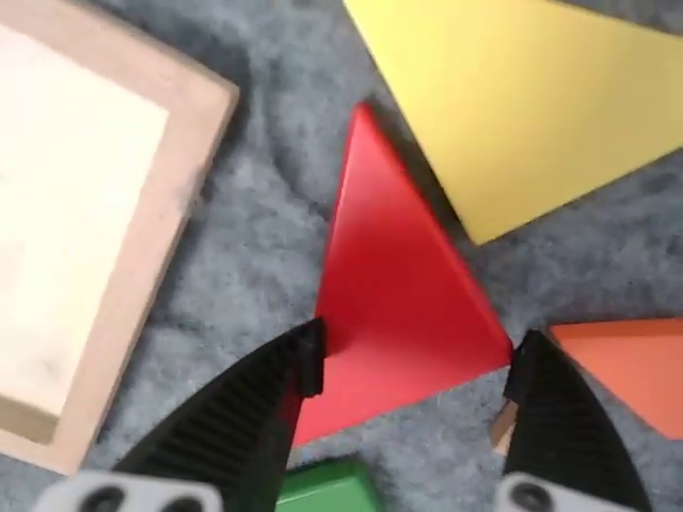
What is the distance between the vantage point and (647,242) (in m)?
0.115

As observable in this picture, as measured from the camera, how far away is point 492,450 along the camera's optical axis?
0.476 feet

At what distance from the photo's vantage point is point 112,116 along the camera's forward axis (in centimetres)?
10.2

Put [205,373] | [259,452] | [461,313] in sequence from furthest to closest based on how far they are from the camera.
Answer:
1. [205,373]
2. [461,313]
3. [259,452]

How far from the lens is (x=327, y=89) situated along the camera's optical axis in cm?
10.0

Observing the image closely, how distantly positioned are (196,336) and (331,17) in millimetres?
85

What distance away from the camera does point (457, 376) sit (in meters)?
0.117

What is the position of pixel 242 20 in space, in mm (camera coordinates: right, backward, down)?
(-22, -95, -46)

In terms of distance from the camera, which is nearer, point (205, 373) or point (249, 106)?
point (249, 106)

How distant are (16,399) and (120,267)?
2.53 inches

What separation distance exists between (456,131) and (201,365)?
0.090m

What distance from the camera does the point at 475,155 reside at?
97 mm

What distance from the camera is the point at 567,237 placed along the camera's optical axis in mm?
115

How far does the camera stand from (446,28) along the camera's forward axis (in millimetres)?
87

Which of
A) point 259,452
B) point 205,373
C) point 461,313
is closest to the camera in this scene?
point 259,452

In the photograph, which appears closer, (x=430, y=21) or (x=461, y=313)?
(x=430, y=21)

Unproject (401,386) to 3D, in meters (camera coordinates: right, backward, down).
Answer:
(0.012, -0.122, 0.033)

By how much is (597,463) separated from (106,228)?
4.35 inches

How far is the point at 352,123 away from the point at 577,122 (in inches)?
1.73

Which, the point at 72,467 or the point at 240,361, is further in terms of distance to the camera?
the point at 72,467

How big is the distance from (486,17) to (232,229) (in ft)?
0.229

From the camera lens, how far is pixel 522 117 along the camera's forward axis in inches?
3.70

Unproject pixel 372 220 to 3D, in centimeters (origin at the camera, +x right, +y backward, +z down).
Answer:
(0.4, -10.3, -0.8)
